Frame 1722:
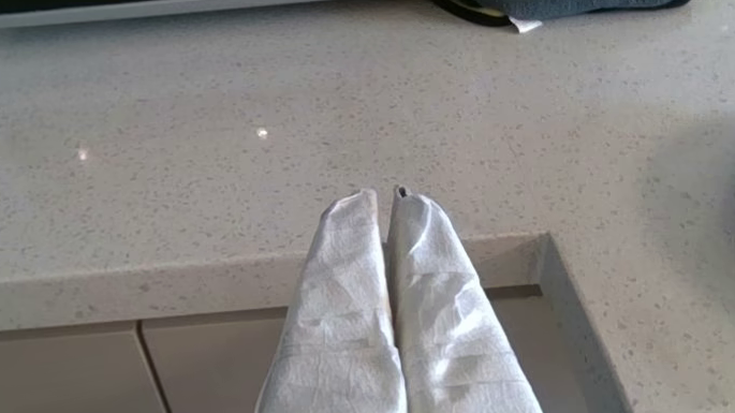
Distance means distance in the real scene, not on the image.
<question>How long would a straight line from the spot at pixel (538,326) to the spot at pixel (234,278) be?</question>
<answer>162 millimetres</answer>
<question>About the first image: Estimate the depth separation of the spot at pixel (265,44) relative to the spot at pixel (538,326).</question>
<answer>130 millimetres</answer>
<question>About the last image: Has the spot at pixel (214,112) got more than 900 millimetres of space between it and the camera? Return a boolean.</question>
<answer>False</answer>
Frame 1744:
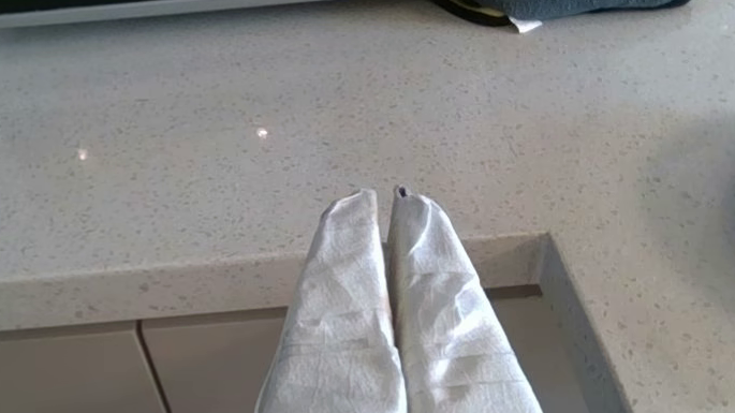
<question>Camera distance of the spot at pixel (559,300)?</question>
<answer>342 millimetres</answer>
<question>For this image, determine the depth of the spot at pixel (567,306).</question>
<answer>335 millimetres</answer>
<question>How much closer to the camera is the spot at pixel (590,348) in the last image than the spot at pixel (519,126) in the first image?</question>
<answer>111 millimetres</answer>
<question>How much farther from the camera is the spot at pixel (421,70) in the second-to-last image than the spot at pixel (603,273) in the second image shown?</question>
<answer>135 millimetres</answer>
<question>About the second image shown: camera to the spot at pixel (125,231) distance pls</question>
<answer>357 millimetres</answer>
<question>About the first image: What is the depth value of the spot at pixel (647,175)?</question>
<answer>390 millimetres</answer>
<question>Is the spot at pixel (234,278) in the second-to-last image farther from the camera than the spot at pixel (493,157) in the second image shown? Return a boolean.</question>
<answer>False</answer>
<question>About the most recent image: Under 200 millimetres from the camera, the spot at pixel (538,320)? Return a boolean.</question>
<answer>False</answer>
